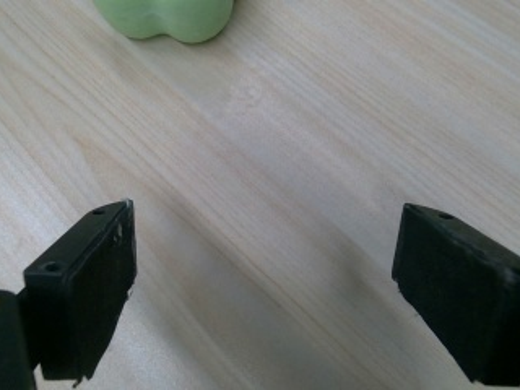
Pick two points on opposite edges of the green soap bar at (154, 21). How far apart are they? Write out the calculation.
Actual span ≈ 4.4 cm
Opposite edges: (109, 21), (226, 21)
Span in the image = 226 − 109 = 117 px
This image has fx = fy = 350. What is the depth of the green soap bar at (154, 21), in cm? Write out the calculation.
Distance from the camera = focal length × actual span ÷ span in the image = 350 × 4.4 ÷ 117 = 13.2 cm
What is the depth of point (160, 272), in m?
0.124
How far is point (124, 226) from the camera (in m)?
0.087
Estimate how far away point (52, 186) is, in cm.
13.2
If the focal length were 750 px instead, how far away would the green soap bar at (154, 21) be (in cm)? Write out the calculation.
Distance from the camera = focal length × actual span ÷ span in the image = 750 × 4.4 ÷ 117 = 28.2 cm
